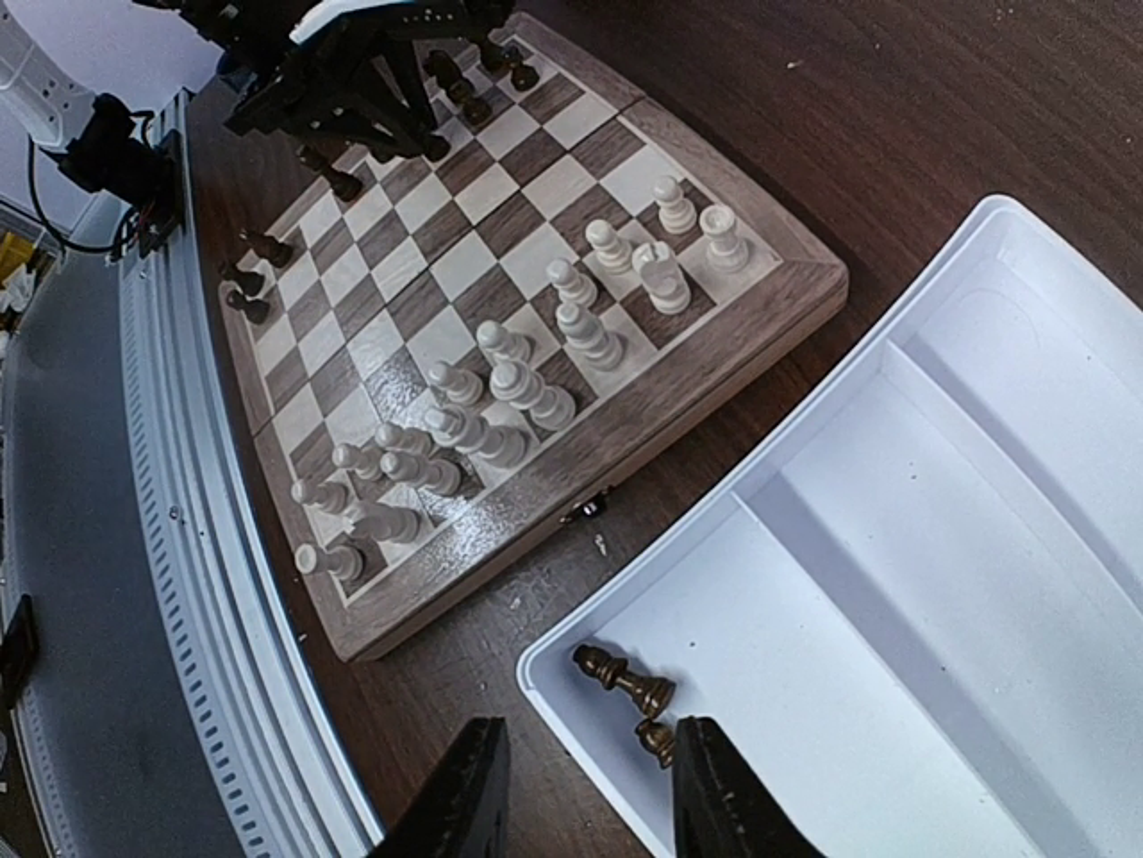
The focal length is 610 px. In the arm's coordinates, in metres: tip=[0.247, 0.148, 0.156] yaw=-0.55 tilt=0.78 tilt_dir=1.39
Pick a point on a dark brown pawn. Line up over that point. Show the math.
Dark brown pawn: at (652, 692)
Where the gripper would land: (714, 666)
Gap right in the picture ≈ -0.023 m
Gap up in the picture ≈ -0.009 m
Picture right, in the arm's axes = (cos(yaw), sin(yaw)) = (cos(-0.55), sin(-0.55)) = (0.853, -0.523)
Picture up, in the arm's axes = (-sin(yaw), cos(yaw)) = (0.523, 0.853)
Move = gap right × picture right + gap up × picture up = -0.023 × (0.853, -0.523) + (-0.009) × (0.523, 0.853) = (-0.024, 0.004) m
Goal = tip + move = (0.247, 0.148) + (-0.024, 0.004) = (0.223, 0.152) m
Length of the move = √((-0.024)² + 0.004²) = 0.024 m
Already lined up (within 0.02 m)? 0.024 ≥ 0.02, so no
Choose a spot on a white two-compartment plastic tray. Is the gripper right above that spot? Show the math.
White two-compartment plastic tray: at (899, 603)
Where the gripper would land: (714, 666)
Gap right in the picture ≈ 0.074 m
Gap up in the picture ≈ 0.019 m
Picture right, in the arm's axes = (cos(yaw), sin(yaw)) = (cos(-0.55), sin(-0.55)) = (0.853, -0.523)
Picture up, in the arm's axes = (-sin(yaw), cos(yaw)) = (0.523, 0.853)
Move = gap right × picture right + gap up × picture up = 0.074 × (0.853, -0.523) + 0.019 × (0.523, 0.853) = (0.073, -0.022) m
Goal = tip + move = (0.247, 0.148) + (0.073, -0.022) = (0.320, 0.126) m
Length of the move = √(0.073² + (-0.022)²) = 0.076 m
Lined up (within 0.02 m)? 0.076 ≥ 0.02, so no
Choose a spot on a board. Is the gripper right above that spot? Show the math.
Board: at (447, 245)
Where the gripper would land: (714, 666)
Gap right in the picture ≈ -0.117 m
Gap up in the picture ≈ 0.202 m
Picture right, in the arm's axes = (cos(yaw), sin(yaw)) = (cos(-0.55), sin(-0.55)) = (0.853, -0.523)
Picture up, in the arm's axes = (-sin(yaw), cos(yaw)) = (0.523, 0.853)
Move = gap right × picture right + gap up × picture up = -0.117 × (0.853, -0.523) + 0.202 × (0.523, 0.853) = (0.006, 0.233) m
Goal = tip + move = (0.247, 0.148) + (0.006, 0.233) = (0.253, 0.381) m
Length of the move = √(0.006² + 0.233²) = 0.233 m
Lined up (within 0.02 m)? 0.233 ≥ 0.02, so no
